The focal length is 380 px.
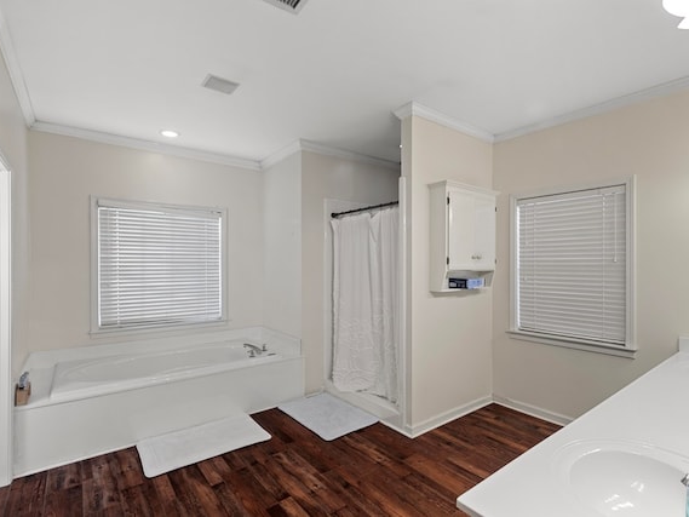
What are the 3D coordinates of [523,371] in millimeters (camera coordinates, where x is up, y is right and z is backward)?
(-958, 1529, -3184)

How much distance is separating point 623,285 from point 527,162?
3.95 feet

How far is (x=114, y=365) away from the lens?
135 inches

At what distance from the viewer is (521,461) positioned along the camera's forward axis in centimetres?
99

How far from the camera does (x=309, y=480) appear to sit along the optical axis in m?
2.32

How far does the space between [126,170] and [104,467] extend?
8.11 ft

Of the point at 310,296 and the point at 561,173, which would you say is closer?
the point at 561,173

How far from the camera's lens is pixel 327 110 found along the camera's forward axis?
290cm

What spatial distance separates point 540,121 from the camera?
302 centimetres

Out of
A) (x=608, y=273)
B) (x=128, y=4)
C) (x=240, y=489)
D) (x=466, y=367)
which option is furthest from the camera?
(x=466, y=367)

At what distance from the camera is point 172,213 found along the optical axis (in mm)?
3863

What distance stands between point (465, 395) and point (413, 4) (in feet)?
9.36

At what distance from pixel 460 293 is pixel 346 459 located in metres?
1.54

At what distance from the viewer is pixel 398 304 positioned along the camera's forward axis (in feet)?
9.54

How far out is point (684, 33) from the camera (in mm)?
1848

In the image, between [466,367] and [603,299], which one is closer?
[603,299]

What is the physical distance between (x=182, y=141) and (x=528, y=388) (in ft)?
12.5

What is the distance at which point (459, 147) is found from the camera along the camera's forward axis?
10.3ft

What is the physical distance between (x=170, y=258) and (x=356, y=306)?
6.33 ft

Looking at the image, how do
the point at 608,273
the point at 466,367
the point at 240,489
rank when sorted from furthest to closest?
the point at 466,367 → the point at 608,273 → the point at 240,489

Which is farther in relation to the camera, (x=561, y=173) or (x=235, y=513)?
(x=561, y=173)

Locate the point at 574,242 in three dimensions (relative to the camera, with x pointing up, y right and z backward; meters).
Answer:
(0.12, 1.77, -2.86)

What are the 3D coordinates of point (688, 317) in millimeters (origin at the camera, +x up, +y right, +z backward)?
(-372, 2159, -2303)
